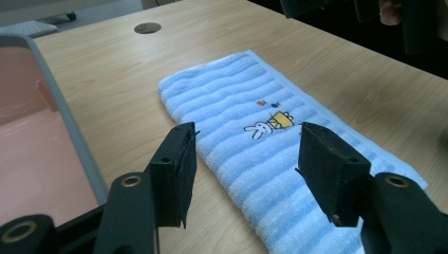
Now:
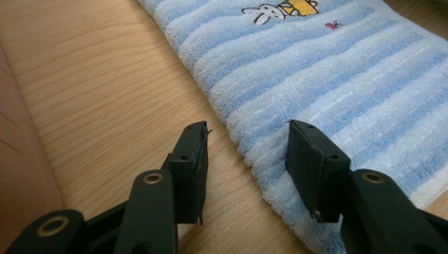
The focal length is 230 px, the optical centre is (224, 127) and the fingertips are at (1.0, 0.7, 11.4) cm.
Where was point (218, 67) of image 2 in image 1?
[232, 172]
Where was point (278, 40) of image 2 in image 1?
[268, 150]
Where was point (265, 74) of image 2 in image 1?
[262, 174]
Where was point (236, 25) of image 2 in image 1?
[241, 142]
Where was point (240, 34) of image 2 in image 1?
[244, 148]
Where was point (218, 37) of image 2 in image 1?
[230, 152]
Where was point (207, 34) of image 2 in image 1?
[224, 149]
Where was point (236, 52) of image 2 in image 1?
[242, 161]
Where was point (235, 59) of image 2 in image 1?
[242, 166]
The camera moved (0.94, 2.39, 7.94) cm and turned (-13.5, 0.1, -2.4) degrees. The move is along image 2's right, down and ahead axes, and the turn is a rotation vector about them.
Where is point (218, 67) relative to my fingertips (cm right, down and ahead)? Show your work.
Match in image 1: (232, 172)
Lens distortion: small
Corrected for the turn = (232, 172) rotated by (13.5, -0.1, 2.4) degrees = (231, 118)
Shift in y = 118 - 67 = 51 px
Pixels from centre = 118 - 127 = -9 px
Depth = (focal length * move down - pixels from centre * move ahead) / shift = (230 * 2.39 - (-9) * 7.94) / 51 = (549.7 - (-71.46)) / 51 = 621.16 / 51 = 12.2 cm
Right of the camera = (x - centre x) * depth / focal length = (218 - 224) * 12.2 / 230 = -0.3 cm
Down from the camera = (y - centre y) * depth / focal length = (67 - 127) * 12.2 / 230 = -3.2 cm
Offset = (right, down, depth) - fingertips = (-0.3, -3.2, 12.2) - (1.0, 0.7, 11.4) = (-1.3, -3.9, 0.8) cm
Between the fingers? no
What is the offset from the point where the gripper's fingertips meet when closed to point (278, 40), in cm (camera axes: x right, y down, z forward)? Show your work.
Match in image 1: (268, 150)
Lens distortion: small
Corrected for the turn = (268, 150) rotated by (13.5, -0.1, 2.4) degrees = (268, 97)
Shift in y = 97 - 40 = 57 px
Pixels from centre = 97 - 127 = -30 px
Depth = (focal length * move down - pixels from centre * move ahead) / shift = (230 * 2.39 - (-30) * 7.94) / 57 = (549.7 - (-238.2)) / 57 = 787.9 / 57 = 13.8 cm
Right of the camera = (x - centre x) * depth / focal length = (278 - 224) * 13.8 / 230 = 3.2 cm
Down from the camera = (y - centre y) * depth / focal length = (40 - 127) * 13.8 / 230 = -5.2 cm
Offset = (right, down, depth) - fingertips = (3.2, -5.2, 13.8) - (1.0, 0.7, 11.4) = (2.2, -5.9, 2.4) cm
Between the fingers? no
